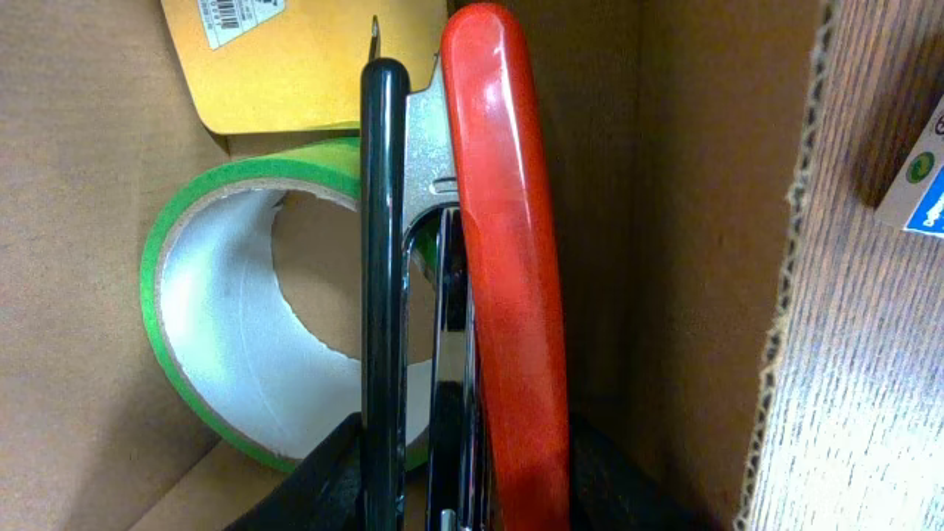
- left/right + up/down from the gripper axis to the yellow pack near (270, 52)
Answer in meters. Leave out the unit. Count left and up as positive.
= [0.054, 0.068]
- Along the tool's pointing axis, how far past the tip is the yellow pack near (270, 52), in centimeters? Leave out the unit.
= 7.1
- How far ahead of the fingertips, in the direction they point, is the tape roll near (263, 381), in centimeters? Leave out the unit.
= 4.3
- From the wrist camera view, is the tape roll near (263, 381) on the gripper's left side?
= Yep
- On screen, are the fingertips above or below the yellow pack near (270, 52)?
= Below
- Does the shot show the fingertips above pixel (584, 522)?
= Yep
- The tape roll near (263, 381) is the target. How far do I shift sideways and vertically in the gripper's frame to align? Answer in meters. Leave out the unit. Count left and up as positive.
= [0.062, -0.022]
